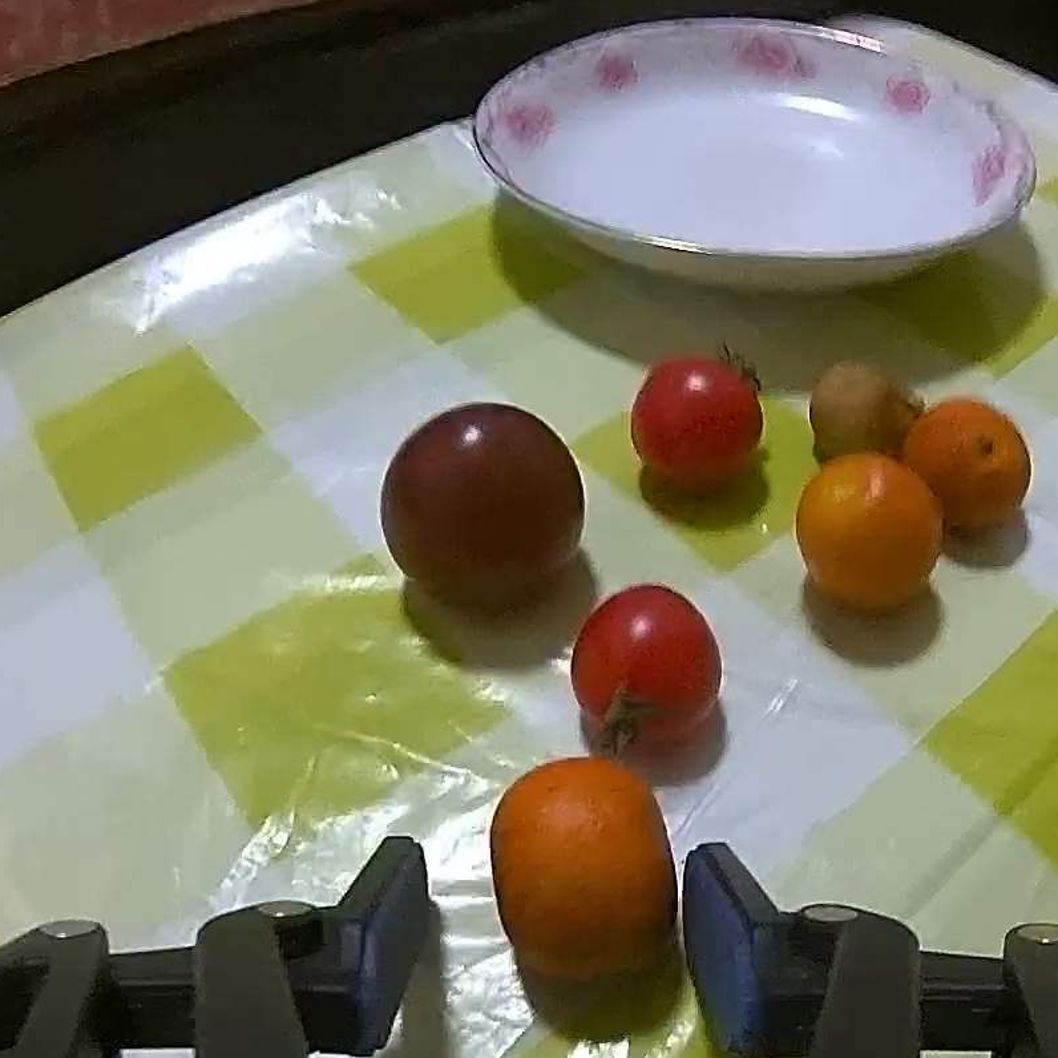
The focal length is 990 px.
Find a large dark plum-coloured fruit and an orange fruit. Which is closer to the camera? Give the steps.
Large dark plum-coloured fruit: at (484, 505), depth: about 19.3 cm
Orange fruit: at (584, 868), depth: about 14.5 cm
Comparison: 14.5 < 19.3
Answer: orange fruit
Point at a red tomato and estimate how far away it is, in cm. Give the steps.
Position in the image: (647, 671)
Opposite edges: (642, 585), (650, 742)
Size in the image = sqrt((650 - 642)^2 + (742 - 585)^2) = 157 px
Actual size: about 2.9 cm
Depth = focal length * actual size / size in the image = 990 * 2.9 / 157 = 18.3 cm
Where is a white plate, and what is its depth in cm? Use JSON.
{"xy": [754, 150], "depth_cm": 32.7}
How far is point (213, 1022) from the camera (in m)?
0.078
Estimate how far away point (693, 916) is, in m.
0.144
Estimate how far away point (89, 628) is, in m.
0.216
